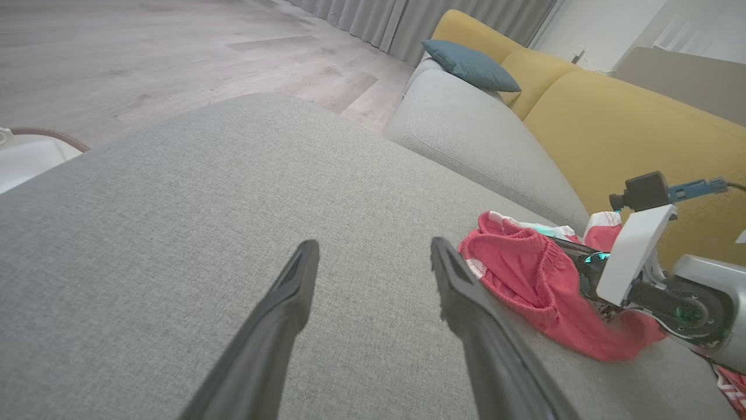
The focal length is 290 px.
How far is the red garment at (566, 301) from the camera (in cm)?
26.0
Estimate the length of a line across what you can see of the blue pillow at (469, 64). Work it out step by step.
True size ≈ 65.0 cm
Edge pixels: (423, 41), (520, 90)
Size in the image = √((520 − 423)² + (90 − 41)²) = 109 px
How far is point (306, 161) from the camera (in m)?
0.307
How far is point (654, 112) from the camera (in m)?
0.750
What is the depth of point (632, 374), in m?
0.254
